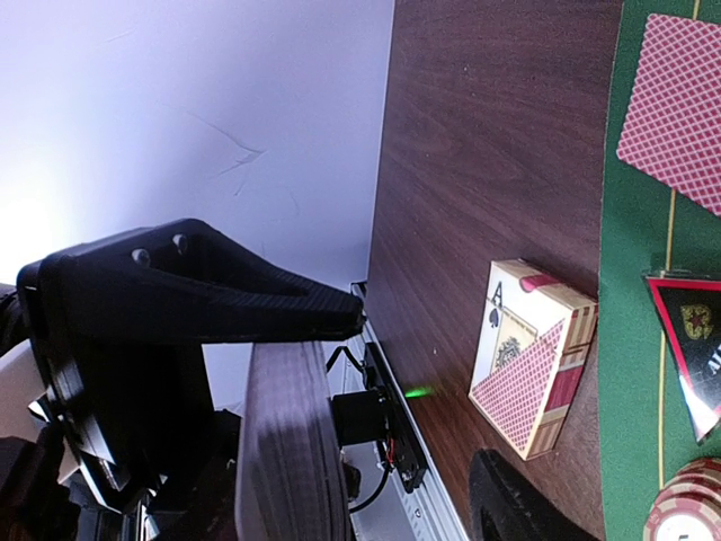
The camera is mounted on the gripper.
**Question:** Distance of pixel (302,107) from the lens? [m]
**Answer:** It's 0.426 m away.

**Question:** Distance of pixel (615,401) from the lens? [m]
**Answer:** It's 0.137 m away.

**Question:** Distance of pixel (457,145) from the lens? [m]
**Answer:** It's 0.265 m away.

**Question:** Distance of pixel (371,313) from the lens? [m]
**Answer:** It's 0.509 m away.

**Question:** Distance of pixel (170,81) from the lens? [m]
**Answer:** It's 0.378 m away.

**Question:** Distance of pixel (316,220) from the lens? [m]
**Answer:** It's 0.512 m away.

